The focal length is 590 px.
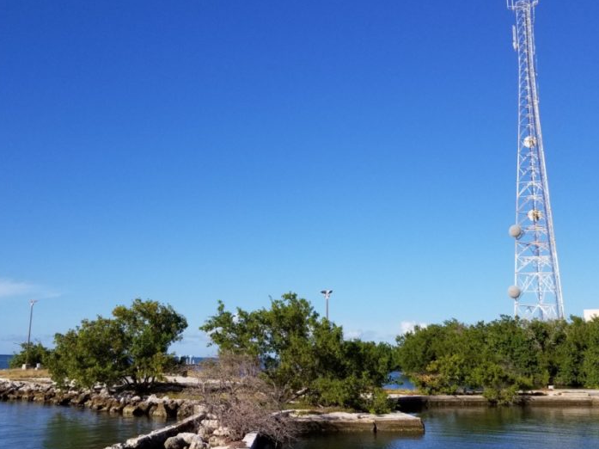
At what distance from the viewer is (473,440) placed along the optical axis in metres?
29.3

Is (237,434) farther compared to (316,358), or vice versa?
(316,358)

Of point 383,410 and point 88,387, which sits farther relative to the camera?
point 88,387

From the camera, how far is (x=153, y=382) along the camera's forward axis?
48.6 m

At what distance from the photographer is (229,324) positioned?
1446 inches

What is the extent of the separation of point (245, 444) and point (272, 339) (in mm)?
12893

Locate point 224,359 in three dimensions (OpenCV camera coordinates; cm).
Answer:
(-382, 687, 3023)

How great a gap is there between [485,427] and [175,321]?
2549cm

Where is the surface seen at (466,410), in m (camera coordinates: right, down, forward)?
(12.38, 13.90, 44.90)

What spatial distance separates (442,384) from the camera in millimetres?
49716

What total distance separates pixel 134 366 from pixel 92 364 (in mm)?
3271

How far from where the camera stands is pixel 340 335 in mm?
35395

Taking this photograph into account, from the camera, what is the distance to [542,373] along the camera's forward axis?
57149mm

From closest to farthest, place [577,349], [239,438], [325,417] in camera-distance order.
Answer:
1. [239,438]
2. [325,417]
3. [577,349]

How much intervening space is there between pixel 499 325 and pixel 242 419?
41.8 metres

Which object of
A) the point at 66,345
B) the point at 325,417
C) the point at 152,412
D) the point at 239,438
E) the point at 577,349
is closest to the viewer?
the point at 239,438

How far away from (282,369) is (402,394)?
19.2m

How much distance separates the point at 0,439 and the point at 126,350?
18383mm

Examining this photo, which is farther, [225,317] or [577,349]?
[577,349]

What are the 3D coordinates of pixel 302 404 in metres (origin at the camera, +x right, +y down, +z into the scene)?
(0.19, 11.40, 37.73)

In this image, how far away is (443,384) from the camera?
163 feet

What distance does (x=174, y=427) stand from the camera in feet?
86.3

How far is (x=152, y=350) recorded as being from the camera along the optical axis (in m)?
46.3
